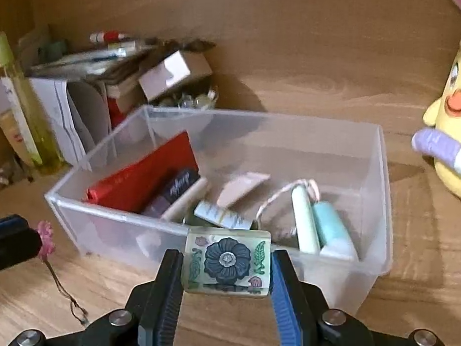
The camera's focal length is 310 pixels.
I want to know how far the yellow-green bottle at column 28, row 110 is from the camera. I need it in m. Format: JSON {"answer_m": 0.349}
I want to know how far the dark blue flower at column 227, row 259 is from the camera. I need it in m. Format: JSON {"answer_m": 0.121}
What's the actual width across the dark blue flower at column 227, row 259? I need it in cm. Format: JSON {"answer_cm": 1.9}
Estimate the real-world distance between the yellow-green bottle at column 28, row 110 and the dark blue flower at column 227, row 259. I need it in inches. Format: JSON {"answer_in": 14.7}
